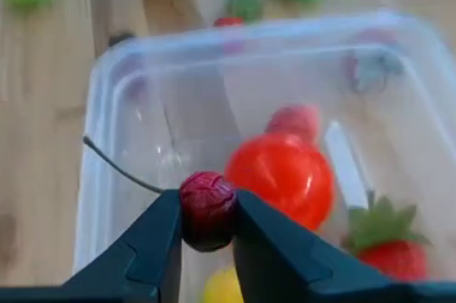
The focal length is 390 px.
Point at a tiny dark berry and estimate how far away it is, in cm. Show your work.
Location: (207, 192)
Edge pixels: (207, 172), (207, 251)
Apparent size = 251 - 172 = 79 px
True size ≈ 2.1 cm
Depth = focal length × true size / apparent size = 390 × 2.1 / 79 = 10.4 cm
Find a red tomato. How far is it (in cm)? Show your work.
Location: (277, 166)
Edge pixels: (240, 145), (333, 200)
Apparent size = √((333 - 240)² + (200 - 145)²) = 108 px
True size ≈ 5.1 cm
Depth = focal length × true size / apparent size = 390 × 5.1 / 108 = 18.4 cm
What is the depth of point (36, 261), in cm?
21.9
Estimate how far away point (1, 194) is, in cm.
24.5
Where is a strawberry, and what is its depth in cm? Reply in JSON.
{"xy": [384, 242], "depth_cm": 17.5}
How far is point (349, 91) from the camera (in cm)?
25.4
